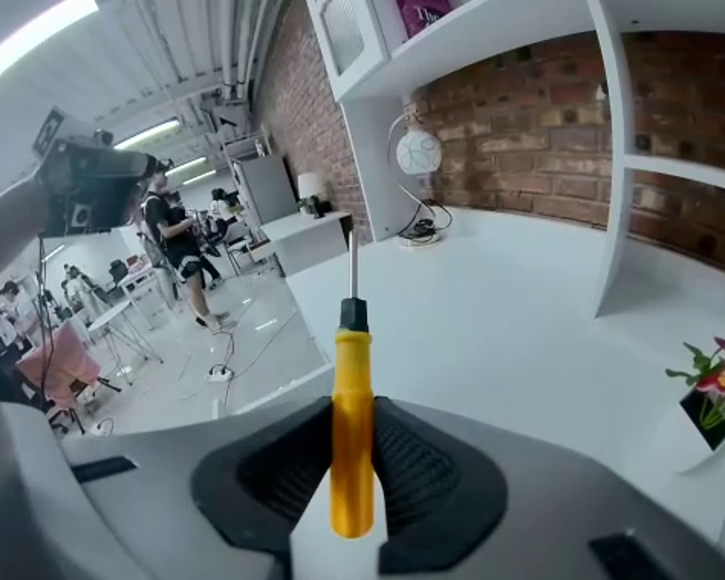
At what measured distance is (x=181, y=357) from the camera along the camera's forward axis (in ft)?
6.20

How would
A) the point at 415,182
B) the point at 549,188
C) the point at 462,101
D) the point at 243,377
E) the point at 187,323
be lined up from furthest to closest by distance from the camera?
1. the point at 187,323
2. the point at 243,377
3. the point at 415,182
4. the point at 462,101
5. the point at 549,188

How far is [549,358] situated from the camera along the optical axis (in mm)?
270

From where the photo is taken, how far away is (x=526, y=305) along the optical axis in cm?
37.6

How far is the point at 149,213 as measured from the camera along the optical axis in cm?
151.2

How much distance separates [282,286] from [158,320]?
220.5 cm

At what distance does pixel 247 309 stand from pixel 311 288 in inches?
83.61

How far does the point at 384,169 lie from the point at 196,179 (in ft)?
17.50

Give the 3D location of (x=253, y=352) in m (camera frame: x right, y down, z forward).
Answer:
(-0.897, 0.516, 1.749)

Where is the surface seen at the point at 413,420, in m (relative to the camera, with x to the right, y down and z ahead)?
(0.020, 0.052, 0.083)

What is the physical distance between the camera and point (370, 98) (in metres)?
0.66

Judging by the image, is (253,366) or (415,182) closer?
(415,182)

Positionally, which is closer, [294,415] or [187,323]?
[294,415]

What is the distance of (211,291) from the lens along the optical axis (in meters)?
3.24

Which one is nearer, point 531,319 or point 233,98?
point 531,319

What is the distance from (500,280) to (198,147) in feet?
19.31

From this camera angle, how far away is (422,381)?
12.08 inches

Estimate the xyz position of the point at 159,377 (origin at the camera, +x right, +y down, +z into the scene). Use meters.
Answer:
(-1.927, 0.831, 1.686)

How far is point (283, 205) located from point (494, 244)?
8.528ft

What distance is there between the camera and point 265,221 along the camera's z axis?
2602 mm

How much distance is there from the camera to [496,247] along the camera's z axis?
60.6 centimetres

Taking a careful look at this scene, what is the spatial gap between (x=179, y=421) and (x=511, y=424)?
6.332ft

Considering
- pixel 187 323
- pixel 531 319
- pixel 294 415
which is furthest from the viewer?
pixel 187 323
